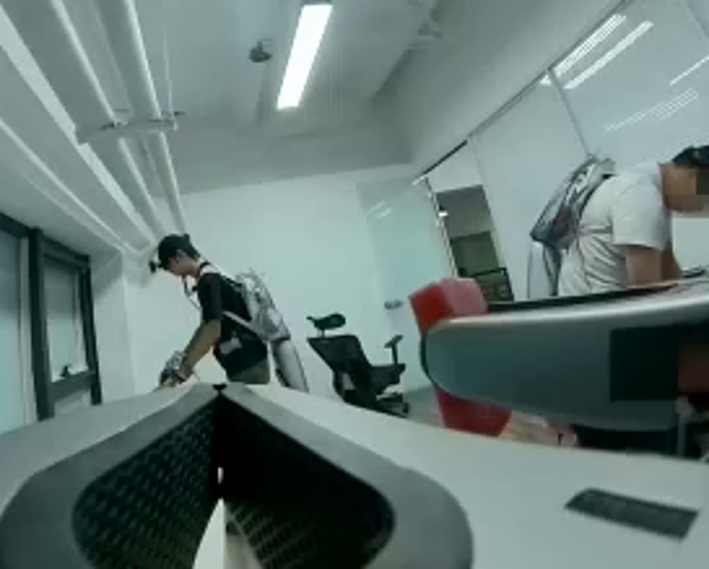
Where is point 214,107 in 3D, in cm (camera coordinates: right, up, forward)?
(-137.1, 181.1, 356.5)

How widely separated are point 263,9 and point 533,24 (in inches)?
80.89

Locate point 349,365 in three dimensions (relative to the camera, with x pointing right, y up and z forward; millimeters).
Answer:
(-30, -677, 3433)

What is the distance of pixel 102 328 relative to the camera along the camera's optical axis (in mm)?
2478

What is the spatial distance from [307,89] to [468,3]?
1823 mm

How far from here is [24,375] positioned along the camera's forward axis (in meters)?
1.49

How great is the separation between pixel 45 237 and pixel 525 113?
142.17 inches

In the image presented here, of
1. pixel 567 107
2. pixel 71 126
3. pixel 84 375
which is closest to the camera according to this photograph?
pixel 71 126

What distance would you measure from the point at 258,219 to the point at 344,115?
1667 millimetres

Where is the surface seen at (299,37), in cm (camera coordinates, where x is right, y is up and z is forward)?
(-26.9, 158.2, 222.2)

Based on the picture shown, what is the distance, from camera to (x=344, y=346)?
131.67 inches

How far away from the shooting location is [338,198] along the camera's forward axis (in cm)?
427.3

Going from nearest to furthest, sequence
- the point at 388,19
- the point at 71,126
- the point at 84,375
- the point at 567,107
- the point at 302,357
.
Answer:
the point at 71,126
the point at 84,375
the point at 567,107
the point at 388,19
the point at 302,357

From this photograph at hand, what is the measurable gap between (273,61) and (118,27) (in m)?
2.69

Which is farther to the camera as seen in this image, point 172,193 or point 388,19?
point 388,19

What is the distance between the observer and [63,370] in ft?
6.62

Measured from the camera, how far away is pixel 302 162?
13.790ft

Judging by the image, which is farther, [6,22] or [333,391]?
[333,391]

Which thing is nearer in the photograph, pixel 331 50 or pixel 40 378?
pixel 40 378

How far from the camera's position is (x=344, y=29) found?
9.983ft

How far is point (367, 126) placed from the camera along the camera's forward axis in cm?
452.2

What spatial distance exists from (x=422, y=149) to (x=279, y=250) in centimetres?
199.8

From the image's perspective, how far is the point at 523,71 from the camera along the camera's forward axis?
9.453 ft
